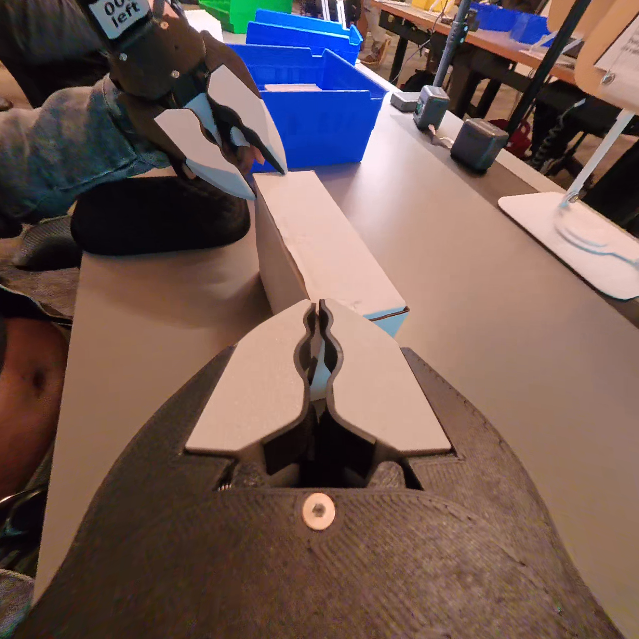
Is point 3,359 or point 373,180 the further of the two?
point 373,180

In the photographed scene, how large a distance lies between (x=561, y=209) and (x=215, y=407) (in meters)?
0.60

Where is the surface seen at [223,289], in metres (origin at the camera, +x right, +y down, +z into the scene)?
(-0.098, -0.030, 0.280)

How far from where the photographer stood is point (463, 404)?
0.08 metres

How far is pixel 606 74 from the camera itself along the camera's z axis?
330 mm

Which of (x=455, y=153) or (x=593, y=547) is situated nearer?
(x=593, y=547)

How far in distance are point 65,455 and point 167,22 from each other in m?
0.33

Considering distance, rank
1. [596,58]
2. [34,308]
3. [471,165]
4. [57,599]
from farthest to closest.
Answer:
[471,165] > [596,58] > [34,308] > [57,599]

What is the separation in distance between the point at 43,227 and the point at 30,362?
0.24 metres

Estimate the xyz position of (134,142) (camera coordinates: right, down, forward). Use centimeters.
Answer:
(-18.7, -17.9, 27.9)

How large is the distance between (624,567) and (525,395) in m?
0.12

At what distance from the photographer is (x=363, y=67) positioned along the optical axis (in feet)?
3.04

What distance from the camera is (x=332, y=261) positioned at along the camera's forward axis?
16.7cm

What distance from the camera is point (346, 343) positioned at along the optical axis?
9.8 centimetres

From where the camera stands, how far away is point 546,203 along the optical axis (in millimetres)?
464

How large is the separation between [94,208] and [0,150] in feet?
0.29

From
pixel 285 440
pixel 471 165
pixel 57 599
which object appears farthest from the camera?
pixel 471 165

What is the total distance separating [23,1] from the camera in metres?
0.51

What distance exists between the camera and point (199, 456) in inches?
2.47

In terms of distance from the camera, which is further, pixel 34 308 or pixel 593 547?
pixel 34 308

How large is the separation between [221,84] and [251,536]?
0.28 meters

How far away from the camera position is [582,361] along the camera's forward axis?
281mm

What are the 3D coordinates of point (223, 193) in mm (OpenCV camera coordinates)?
(-119, -156, 343)
